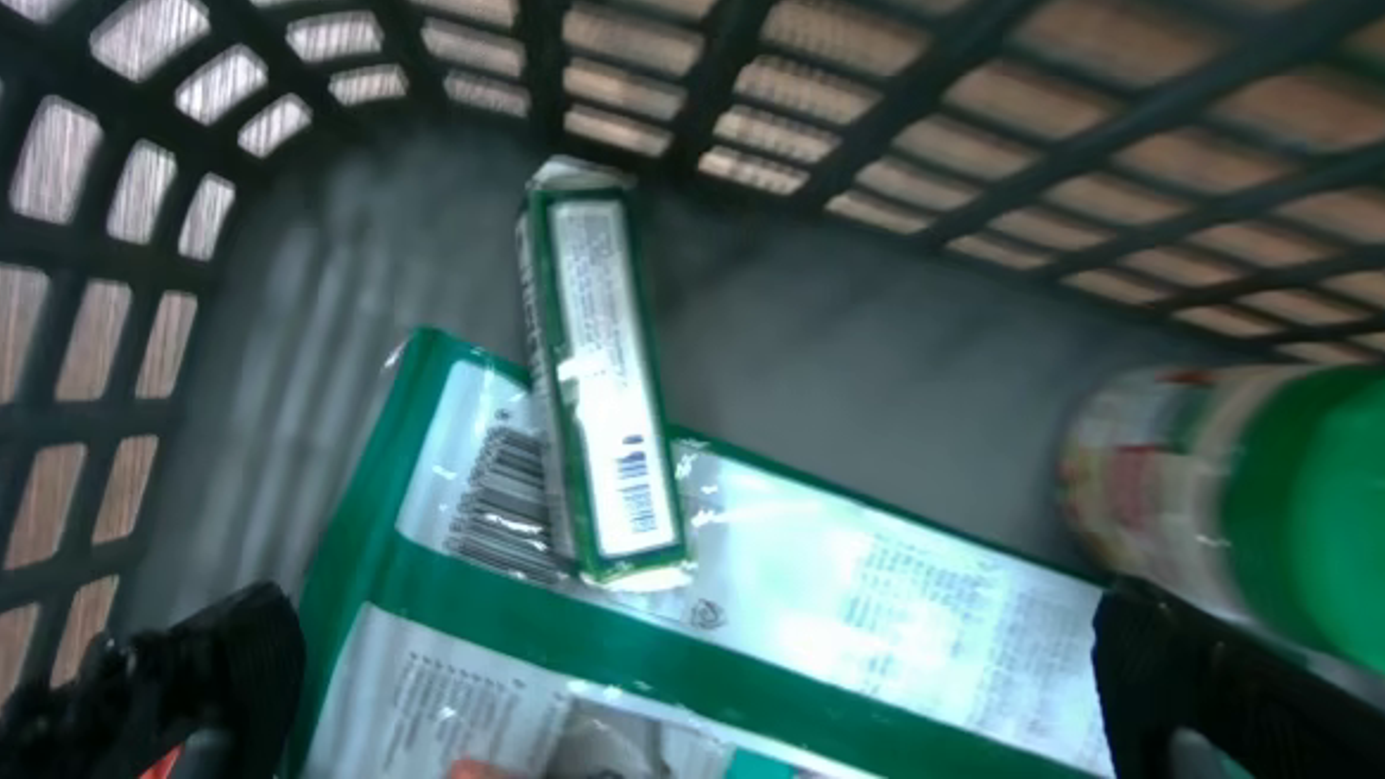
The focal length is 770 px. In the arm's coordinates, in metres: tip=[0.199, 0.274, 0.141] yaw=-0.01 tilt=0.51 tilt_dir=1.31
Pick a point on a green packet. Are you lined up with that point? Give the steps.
Green packet: at (616, 518)
Where the gripper would land: (647, 512)
Gap right in the picture ≈ -0.007 m
Gap up in the picture ≈ -0.001 m
Picture right, in the arm's axes = (cos(yaw), sin(yaw)) = (cos(-0.01), sin(-0.01)) = (1.000, -0.010)
Picture up, in the arm's axes = (-sin(yaw), cos(yaw)) = (0.010, 1.000)
Move = gap right × picture right + gap up × picture up = -0.007 × (1.000, -0.010) + (-0.001) × (0.010, 1.000) = (-0.007, -0.001) m
New position = tip + move = (0.199, 0.274) + (-0.007, -0.001) = (0.192, 0.273) m
Length of the move = √((-0.007)² + (-0.001)²) = 0.007 m
Lined up (within 0.02 m)? 0.007 < 0.02, so yes
